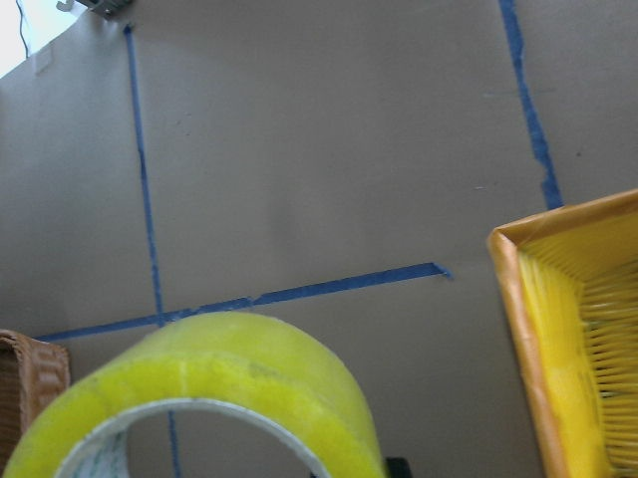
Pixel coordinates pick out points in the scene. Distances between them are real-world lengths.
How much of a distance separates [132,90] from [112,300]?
25.0 cm

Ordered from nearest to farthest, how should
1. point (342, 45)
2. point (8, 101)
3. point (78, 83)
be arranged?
point (342, 45), point (78, 83), point (8, 101)

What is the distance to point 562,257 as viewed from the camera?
27.3cm

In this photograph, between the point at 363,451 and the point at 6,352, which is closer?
the point at 363,451

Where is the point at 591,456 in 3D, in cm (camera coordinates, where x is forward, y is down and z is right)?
(26.4, 12.6, 15.6)

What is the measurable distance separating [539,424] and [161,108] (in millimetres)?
472

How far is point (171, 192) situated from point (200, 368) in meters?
0.43

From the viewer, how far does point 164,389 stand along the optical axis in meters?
0.10

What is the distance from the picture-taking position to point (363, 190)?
38.8 cm

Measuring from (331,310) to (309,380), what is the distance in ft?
0.95

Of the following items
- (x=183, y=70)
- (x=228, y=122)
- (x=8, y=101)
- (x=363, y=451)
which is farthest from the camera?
(x=8, y=101)

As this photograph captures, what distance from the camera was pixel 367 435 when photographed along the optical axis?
0.11 metres

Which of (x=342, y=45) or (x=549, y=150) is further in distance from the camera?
(x=342, y=45)

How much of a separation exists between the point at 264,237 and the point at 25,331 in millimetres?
421

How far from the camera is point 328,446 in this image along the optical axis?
0.330 ft

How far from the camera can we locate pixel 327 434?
10.1 centimetres

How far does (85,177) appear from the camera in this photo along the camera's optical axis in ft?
1.92

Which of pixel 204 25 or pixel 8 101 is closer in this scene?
pixel 204 25

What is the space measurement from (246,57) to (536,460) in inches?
16.74

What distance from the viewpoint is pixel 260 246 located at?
1.438 feet

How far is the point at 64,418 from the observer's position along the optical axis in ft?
0.34

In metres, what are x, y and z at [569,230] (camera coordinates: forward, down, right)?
(0.250, -0.004, 0.136)

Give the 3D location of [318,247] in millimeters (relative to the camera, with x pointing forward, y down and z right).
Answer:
(407, 9, -2)
